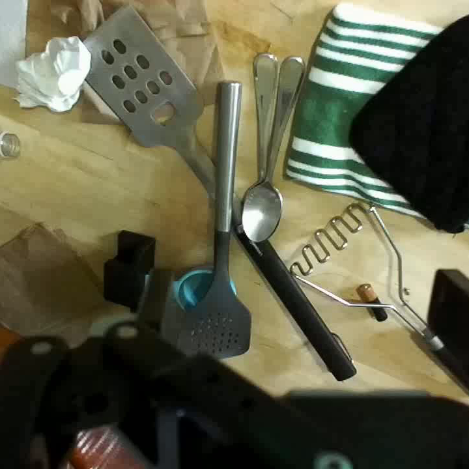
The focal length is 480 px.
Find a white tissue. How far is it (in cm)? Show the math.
Location: (55, 69)
Edges: (52, 111), (54, 38)
Apparent span = sqrt((54 - 52)^2 + (111 - 38)^2) = 73 px
True span: about 7.1 cm
Depth = focal length * true span / apparent span = 480 * 7.1 / 73 = 46.7 cm
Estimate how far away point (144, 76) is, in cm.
48.4
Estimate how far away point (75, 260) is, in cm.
61.4
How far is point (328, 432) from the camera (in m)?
0.075
